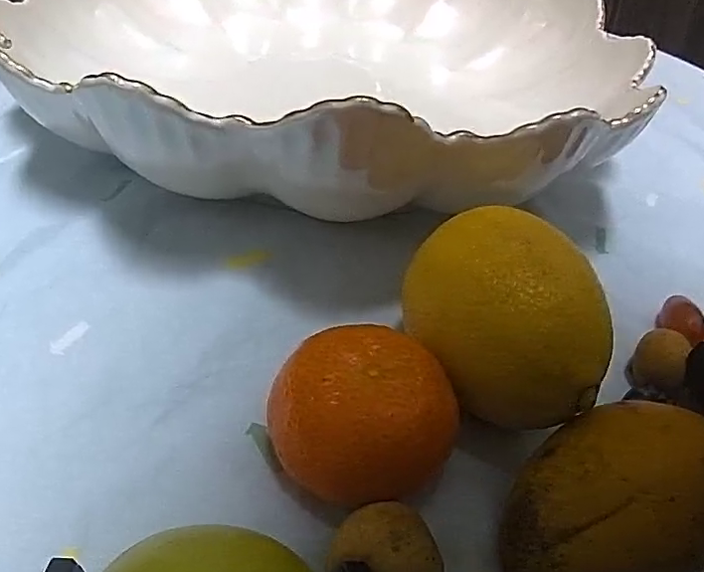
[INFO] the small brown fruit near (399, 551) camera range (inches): 4.6
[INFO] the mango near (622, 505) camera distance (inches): 4.9
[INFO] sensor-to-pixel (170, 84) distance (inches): 10.8
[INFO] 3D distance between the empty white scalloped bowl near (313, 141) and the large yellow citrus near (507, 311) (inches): 2.4
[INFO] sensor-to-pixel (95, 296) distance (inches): 7.1
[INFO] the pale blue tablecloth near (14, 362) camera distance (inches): 6.2
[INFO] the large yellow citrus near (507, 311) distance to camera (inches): 5.5
